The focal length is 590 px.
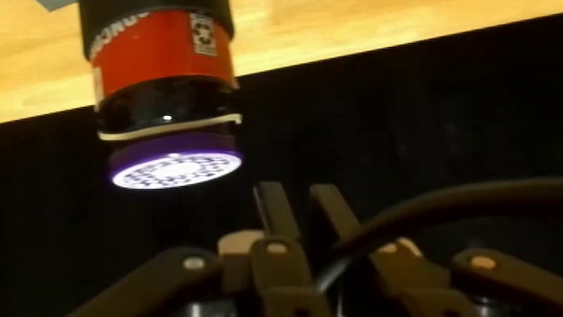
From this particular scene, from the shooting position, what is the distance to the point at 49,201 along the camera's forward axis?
72.2 centimetres

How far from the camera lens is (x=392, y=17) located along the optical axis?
19.56 inches

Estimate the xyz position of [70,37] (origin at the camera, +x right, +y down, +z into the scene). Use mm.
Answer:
(-150, -86, 400)

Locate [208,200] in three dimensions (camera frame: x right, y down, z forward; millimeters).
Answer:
(-91, 52, 720)

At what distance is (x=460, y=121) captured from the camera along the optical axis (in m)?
0.738

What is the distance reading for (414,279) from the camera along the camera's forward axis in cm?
12.2

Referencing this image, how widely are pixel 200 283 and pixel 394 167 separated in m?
0.627

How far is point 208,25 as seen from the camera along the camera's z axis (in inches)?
10.74

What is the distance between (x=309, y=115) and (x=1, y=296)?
0.448m

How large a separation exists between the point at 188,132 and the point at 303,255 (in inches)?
5.64

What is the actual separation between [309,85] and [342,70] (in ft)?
0.150

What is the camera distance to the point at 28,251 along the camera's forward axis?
0.710 meters

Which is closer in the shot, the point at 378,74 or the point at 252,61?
the point at 252,61

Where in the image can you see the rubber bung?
(171, 128)

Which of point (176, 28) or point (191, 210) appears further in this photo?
point (191, 210)

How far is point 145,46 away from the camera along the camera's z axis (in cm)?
25.7

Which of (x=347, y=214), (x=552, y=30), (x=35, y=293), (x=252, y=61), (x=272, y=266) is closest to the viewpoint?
(x=272, y=266)

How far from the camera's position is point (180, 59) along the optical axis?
0.260m
